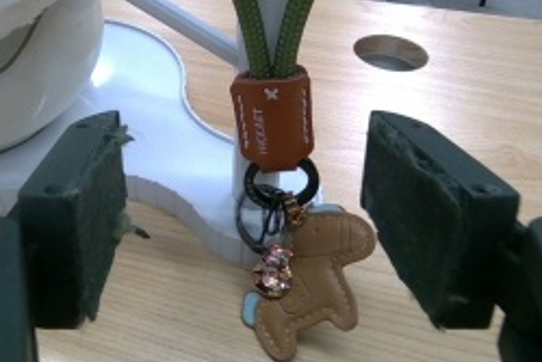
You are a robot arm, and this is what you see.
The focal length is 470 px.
The orange tag appears at a camera distance of 14.6 cm.
The orange tag is roughly 2.3 cm across.
